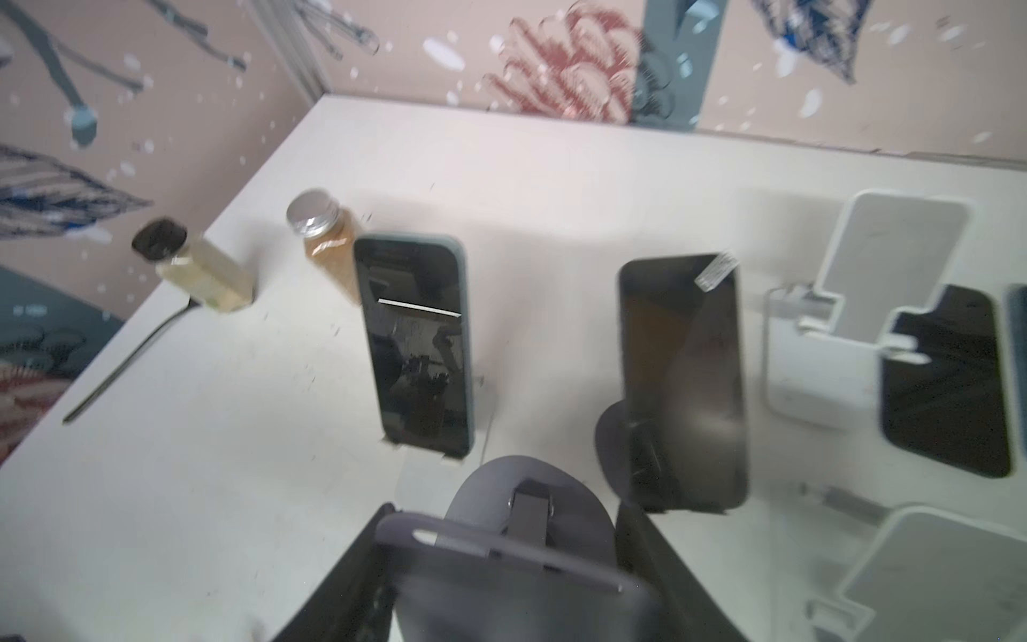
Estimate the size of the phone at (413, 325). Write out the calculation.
True size ≈ 14.2 cm
Edges: (407, 235), (422, 447)
Size in pixels = √((422 − 407)² + (447 − 235)²) = 213 px
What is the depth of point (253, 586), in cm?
29.1
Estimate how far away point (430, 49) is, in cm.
53.3
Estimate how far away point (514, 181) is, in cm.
45.8
